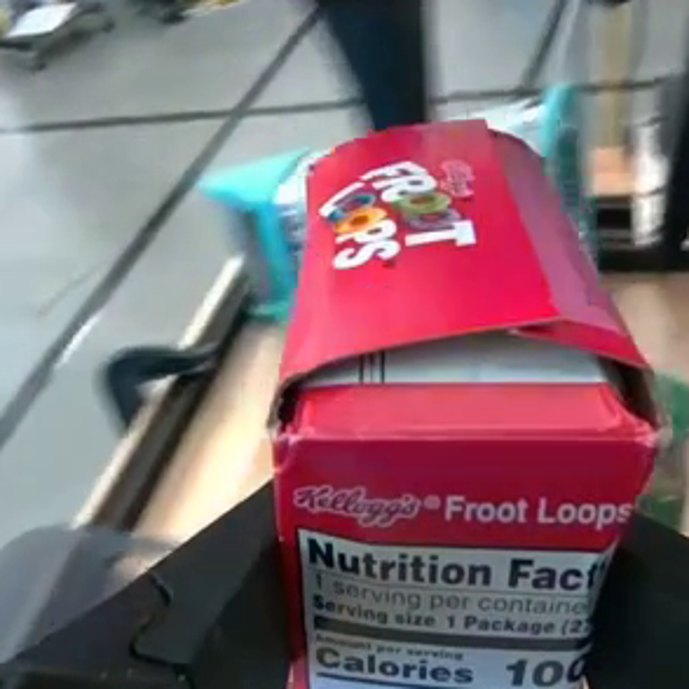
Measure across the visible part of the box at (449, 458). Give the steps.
Physical size ≈ 3.7 cm
Endpoints: (275, 458), (652, 458)
Size in the image = 652 − 275 = 377 px
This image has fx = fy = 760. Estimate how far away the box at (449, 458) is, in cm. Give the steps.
Distance from the camera = focal length × physical size ÷ size in the image = 760 × 3.7 ÷ 377 = 7.5 cm
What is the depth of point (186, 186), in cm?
257.6
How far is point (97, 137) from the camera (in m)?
2.992
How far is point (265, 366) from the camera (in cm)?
53.3
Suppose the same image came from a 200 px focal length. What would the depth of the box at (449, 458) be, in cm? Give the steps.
Distance from the camera = focal length × physical size ÷ size in the image = 200 × 3.7 ÷ 377 = 2.0 cm
